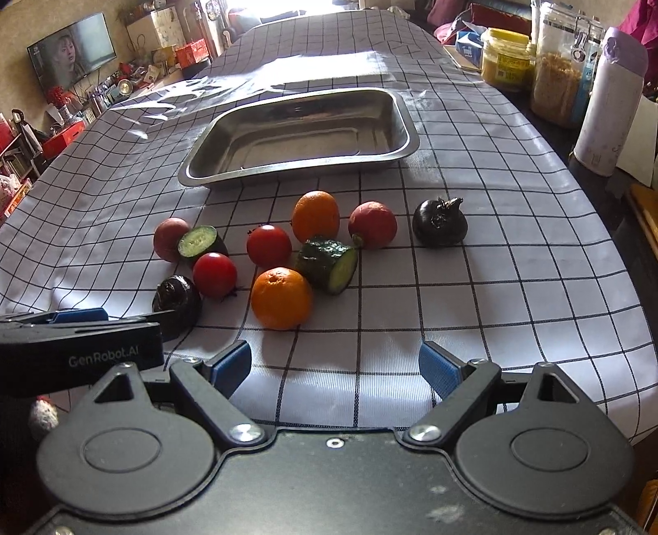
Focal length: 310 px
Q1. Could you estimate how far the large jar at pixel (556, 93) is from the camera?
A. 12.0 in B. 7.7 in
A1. A

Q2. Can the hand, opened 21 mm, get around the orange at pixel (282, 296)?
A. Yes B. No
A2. B

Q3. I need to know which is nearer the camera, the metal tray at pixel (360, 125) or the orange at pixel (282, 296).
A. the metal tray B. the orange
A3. B

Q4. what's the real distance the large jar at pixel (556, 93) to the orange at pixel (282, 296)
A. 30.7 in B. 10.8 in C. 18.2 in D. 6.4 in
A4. C

